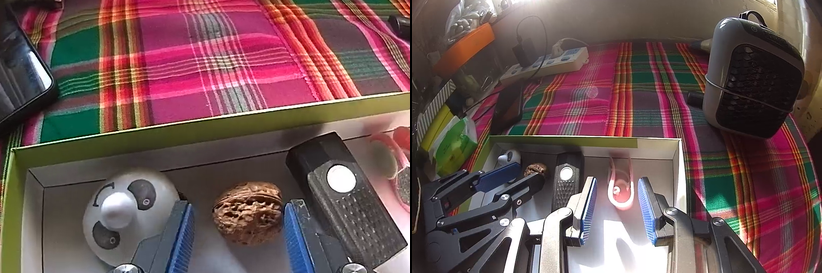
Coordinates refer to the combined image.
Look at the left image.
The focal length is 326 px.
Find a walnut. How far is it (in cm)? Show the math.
Location: (248, 213)
Endpoints: (241, 183), (255, 244)
Span in pixels = sqrt((255 - 241)^2 + (244 - 183)^2) = 63 px
Physical span: about 2.5 cm
Depth = focal length * physical span / span in pixels = 326 * 2.5 / 63 = 12.9 cm
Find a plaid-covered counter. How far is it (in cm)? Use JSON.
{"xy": [228, 31], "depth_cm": 22.2}
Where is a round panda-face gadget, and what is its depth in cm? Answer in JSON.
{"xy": [119, 217], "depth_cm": 11.7}
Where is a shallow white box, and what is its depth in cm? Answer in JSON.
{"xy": [238, 123], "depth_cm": 13.8}
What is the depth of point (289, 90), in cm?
19.4
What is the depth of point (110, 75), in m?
0.19
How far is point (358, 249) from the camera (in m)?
0.12
